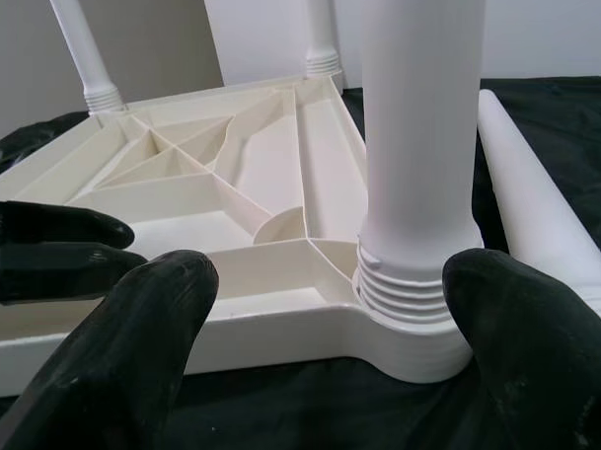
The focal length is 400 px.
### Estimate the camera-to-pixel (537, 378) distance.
6 cm

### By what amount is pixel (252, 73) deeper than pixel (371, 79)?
45 cm

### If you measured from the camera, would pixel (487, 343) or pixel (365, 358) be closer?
pixel (487, 343)

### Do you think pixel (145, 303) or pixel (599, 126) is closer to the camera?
pixel (145, 303)

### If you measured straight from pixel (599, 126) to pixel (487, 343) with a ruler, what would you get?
37 cm

